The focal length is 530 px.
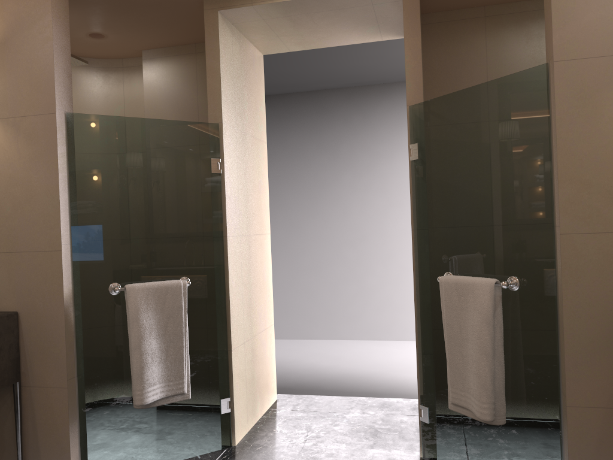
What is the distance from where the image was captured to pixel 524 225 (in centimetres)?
516

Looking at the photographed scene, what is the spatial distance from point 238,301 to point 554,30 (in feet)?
6.79

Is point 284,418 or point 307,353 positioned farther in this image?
point 307,353

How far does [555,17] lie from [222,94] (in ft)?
5.60

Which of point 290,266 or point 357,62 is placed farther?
point 290,266

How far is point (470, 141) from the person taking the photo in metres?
5.65

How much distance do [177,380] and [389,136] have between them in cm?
357

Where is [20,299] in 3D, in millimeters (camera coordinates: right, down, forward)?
(-1364, 332, 2527)

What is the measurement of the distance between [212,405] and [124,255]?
1.93 meters

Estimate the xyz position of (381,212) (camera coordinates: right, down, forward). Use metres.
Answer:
(0.77, -0.18, 5.49)

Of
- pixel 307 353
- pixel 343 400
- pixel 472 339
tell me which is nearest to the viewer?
pixel 472 339

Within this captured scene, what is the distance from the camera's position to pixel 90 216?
5763 mm

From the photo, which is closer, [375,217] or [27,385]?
[27,385]

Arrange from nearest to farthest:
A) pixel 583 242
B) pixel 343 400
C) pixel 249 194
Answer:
pixel 583 242 < pixel 249 194 < pixel 343 400

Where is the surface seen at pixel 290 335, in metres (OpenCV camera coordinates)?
(-0.17, 1.14, 5.73)

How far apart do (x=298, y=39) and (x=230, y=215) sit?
4.23 feet

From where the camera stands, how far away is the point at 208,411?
5.79 meters

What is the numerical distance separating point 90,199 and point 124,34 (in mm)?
2797

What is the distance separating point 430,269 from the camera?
553cm

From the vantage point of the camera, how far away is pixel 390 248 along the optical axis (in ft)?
17.9

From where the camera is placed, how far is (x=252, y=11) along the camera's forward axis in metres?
2.96

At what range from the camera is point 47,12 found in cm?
247

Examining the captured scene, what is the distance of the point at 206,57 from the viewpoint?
2.96 meters
